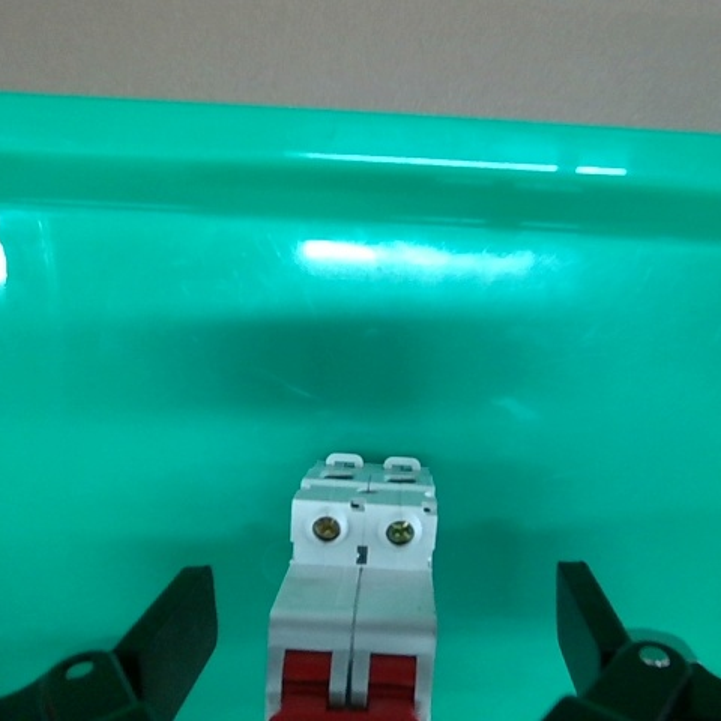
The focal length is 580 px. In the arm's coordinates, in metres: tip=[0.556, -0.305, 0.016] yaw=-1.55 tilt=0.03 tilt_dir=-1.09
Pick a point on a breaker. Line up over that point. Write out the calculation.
Breaker: pixel (352, 639)
Spot straight below the gripper: (385, 574)
Error right in the image ≈ -0.006 m
Error up in the image ≈ 0.005 m (measured parallel to the ground, though from here the point appears below the landing spot)
Image right, in the arm's axes = (cos(yaw), sin(yaw)) = (cos(-1.55), sin(-1.55)) = (0.021, -1.000)
Image up, in the arm's axes = (-sin(yaw), cos(yaw)) = (1.000, 0.021)
Move = error right × image right + error up × image up = -0.006 × (0.021, -1.000) + 0.005 × (1.000, 0.021) = (0.005, 0.006) m
New position = tip + move = (0.556, -0.305) + (0.005, 0.006) = (0.561, -0.299) m
Length of the move = √(0.005² + 0.006²) = 0.008 m
Already lined up (within 0.02 m)? 0.008 < 0.02, so yes
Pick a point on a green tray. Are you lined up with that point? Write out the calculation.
Green tray: pixel (628, 334)
Spot straight below the gripper: (385, 574)
Error right in the image ≈ 0.076 m
Error up in the image ≈ 0.065 m
Image right, in the arm's axes = (cos(yaw), sin(yaw)) = (cos(-1.55), sin(-1.55)) = (0.021, -1.000)
Image up, in the arm's axes = (-sin(yaw), cos(yaw)) = (1.000, 0.021)
Move = error right × image right + error up × image up = 0.076 × (0.021, -1.000) + 0.065 × (1.000, 0.021) = (0.067, -0.075) m
New position = tip + move = (0.556, -0.305) + (0.067, -0.075) = (0.623, -0.380) m
Length of the move = √(0.067² + (-0.075)²) = 0.101 m
Lined up (within 0.02 m)? 0.101 ≥ 0.02, so no
